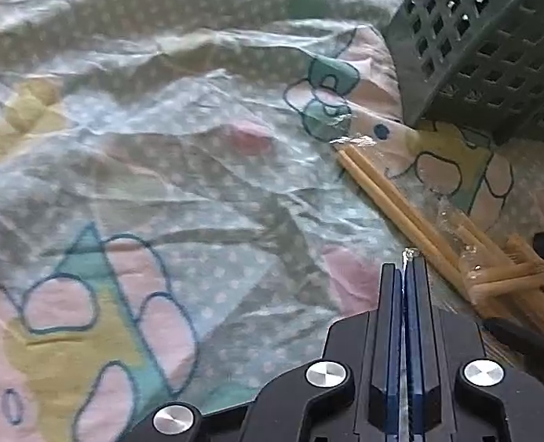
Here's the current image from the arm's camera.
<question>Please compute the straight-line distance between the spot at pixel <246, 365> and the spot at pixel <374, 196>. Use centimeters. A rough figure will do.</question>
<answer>It's about 8 cm.</answer>
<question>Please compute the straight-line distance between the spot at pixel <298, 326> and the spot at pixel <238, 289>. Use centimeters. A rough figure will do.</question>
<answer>It's about 2 cm.</answer>
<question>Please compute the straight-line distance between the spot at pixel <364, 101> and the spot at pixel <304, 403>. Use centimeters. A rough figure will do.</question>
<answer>It's about 16 cm.</answer>
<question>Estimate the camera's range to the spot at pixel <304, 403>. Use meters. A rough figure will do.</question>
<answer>I'd say 0.08 m.</answer>
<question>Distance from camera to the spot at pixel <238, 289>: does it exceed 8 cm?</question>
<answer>yes</answer>
